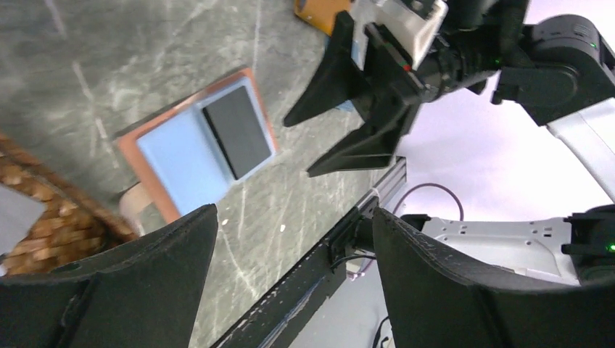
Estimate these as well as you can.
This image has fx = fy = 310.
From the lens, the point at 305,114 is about 32.4 cm away.
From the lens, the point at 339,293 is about 61.2 cm away.
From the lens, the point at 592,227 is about 37.1 cm away.
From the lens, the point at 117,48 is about 23.8 cm away.
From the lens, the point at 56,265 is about 22.5 cm away.
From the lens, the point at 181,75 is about 28.4 cm away.
